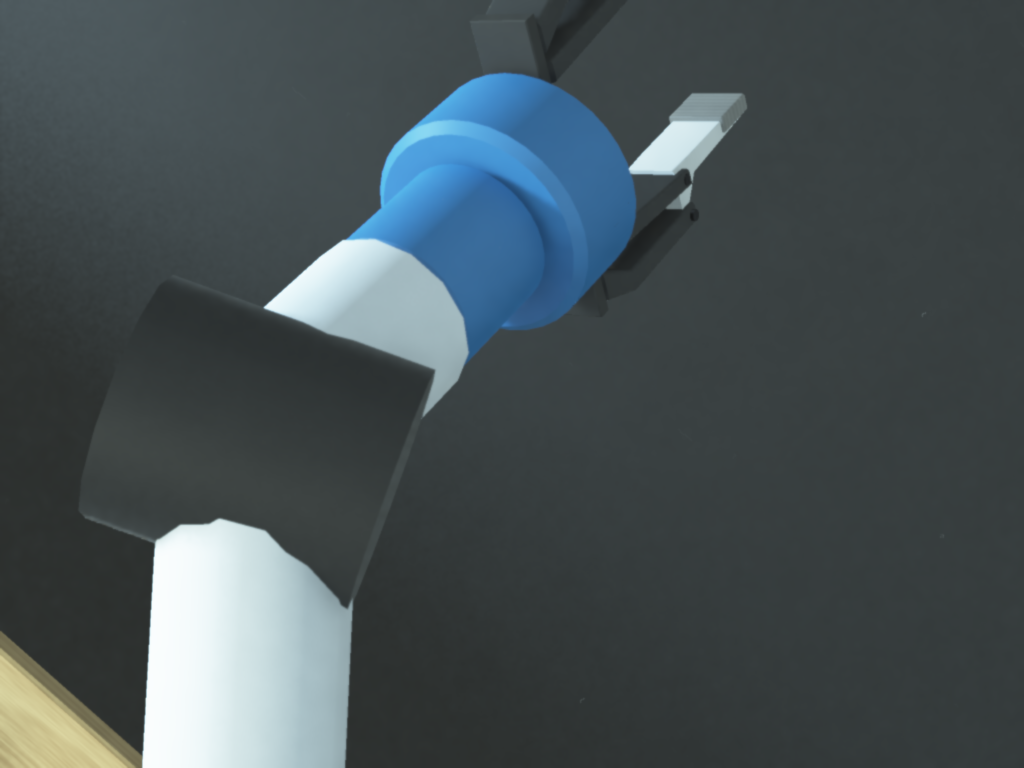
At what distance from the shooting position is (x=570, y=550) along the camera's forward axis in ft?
5.305

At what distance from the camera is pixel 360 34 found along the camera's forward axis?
1.615 meters

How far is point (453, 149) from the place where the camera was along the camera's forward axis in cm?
68.7

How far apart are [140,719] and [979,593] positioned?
2.108 feet

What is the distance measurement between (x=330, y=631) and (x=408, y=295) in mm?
105

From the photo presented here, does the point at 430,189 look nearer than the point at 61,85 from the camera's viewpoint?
Yes

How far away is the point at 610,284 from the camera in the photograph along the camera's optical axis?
0.753 m

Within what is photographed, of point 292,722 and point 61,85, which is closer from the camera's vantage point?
point 292,722

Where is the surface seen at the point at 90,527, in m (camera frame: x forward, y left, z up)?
(1.617, 0.319, -0.109)

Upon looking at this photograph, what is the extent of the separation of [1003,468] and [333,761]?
110.5 centimetres

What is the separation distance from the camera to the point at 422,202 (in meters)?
0.667

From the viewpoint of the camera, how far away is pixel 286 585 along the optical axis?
0.586m

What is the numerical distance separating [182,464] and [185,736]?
0.074m

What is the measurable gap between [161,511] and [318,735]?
0.076 metres

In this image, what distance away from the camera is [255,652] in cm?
58.2

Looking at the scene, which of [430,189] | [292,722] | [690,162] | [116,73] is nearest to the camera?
[292,722]

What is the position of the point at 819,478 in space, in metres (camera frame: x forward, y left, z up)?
(1.617, -0.233, -0.072)

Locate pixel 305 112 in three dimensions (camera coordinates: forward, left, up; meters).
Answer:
(1.615, 0.156, 0.205)

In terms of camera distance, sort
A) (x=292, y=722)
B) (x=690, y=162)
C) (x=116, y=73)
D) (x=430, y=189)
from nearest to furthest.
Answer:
(x=292, y=722)
(x=430, y=189)
(x=690, y=162)
(x=116, y=73)

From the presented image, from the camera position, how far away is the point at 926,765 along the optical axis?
1.618 metres

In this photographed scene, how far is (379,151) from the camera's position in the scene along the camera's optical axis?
1.615 meters

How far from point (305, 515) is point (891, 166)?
1.108m
